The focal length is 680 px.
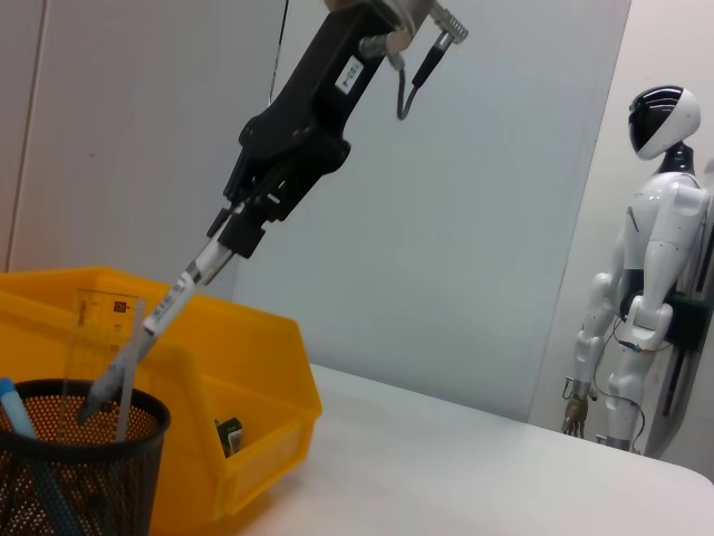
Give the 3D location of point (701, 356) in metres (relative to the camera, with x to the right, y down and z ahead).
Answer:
(0.989, 0.242, 1.930)

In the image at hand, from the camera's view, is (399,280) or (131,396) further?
(399,280)

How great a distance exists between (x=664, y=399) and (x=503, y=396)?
4.561ft

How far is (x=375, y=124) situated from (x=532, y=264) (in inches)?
10.11

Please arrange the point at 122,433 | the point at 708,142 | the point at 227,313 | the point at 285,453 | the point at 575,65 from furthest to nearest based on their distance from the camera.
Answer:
the point at 708,142
the point at 575,65
the point at 227,313
the point at 285,453
the point at 122,433

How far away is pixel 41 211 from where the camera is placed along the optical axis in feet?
1.77

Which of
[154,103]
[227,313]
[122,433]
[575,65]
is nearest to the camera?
[122,433]

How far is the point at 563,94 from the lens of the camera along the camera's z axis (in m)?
0.78

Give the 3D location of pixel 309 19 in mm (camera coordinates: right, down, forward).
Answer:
(-50, -317, 861)

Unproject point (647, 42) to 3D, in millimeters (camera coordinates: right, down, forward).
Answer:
(1024, -783, 2356)

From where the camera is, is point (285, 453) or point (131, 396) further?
point (285, 453)

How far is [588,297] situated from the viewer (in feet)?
8.06

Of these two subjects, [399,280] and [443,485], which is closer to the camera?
[443,485]

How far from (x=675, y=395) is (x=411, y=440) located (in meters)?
1.58

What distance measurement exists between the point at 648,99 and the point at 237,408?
189.0 cm

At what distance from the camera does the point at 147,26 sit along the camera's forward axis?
2.001 feet

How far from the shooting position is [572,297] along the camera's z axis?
2.49 m

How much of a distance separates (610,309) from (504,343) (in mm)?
1654

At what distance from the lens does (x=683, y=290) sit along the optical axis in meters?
1.99

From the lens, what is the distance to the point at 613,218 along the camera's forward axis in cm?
242.4

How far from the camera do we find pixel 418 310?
2.770ft

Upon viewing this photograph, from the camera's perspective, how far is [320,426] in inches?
25.80

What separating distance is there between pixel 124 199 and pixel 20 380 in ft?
0.80
